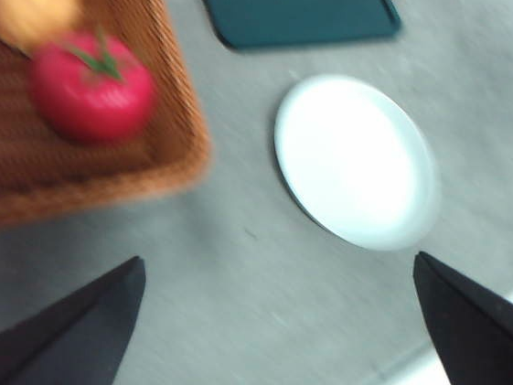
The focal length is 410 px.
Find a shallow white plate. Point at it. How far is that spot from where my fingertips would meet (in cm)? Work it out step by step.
Where the fingertips would meet: pixel (284, 265), depth ~ 12.3 cm
Shallow white plate: pixel (357, 161), depth ~ 44.6 cm
Forward = object depth - fingertip depth = 44.6 - 12.3 = 32.3 cm
Right of the fingertips ~ 8.1 cm
Down from the fingertips ~ -3.5 cm
Straight-line distance = sqrt(forward**2 + right**2 + down**2) = sqrt(32.3**2 + 8.1**2 + (-3.5)**2) = 33.5 cm
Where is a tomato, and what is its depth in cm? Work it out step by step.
Location: (92, 90)
Edge pixels: (92, 35), (92, 142)
Size in the image = 142 - 35 = 107 px
Physical size ~ 7.7 cm
Depth = focal length * physical size / size in the image = 410 * 7.7 / 107 = 29.5 cm
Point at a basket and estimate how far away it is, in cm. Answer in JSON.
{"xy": [39, 175], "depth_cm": 31.4}
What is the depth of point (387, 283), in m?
0.407
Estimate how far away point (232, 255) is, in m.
0.356
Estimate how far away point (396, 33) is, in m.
0.556
